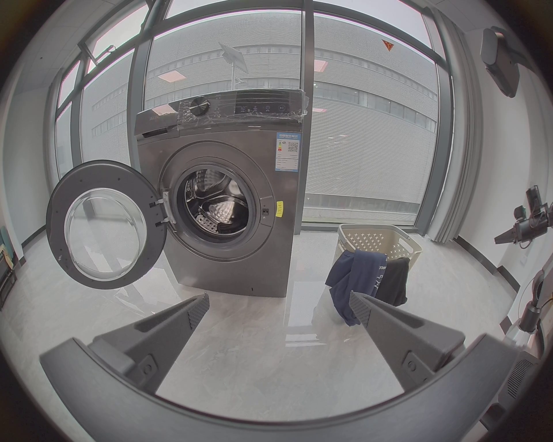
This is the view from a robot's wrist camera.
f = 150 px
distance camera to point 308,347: 478 mm
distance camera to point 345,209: 1322 mm
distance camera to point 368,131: 997 mm
